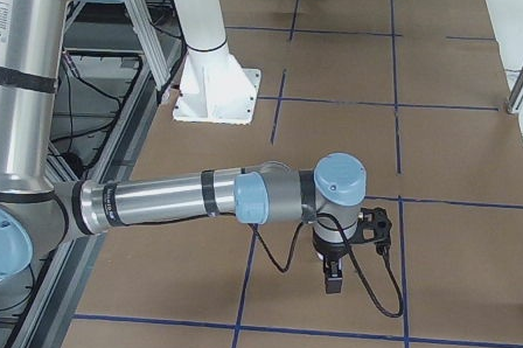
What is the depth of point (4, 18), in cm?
52.9
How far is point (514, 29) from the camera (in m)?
1.906
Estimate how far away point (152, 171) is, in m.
1.297
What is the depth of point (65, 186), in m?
0.718
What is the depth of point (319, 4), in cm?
184.4
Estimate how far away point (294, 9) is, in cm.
180.4
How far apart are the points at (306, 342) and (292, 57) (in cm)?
107.9
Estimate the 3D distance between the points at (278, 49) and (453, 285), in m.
1.091
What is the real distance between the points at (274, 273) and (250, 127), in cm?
53.3
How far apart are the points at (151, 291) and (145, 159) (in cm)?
44.5
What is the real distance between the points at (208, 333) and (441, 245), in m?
0.636
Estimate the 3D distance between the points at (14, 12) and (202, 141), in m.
0.841
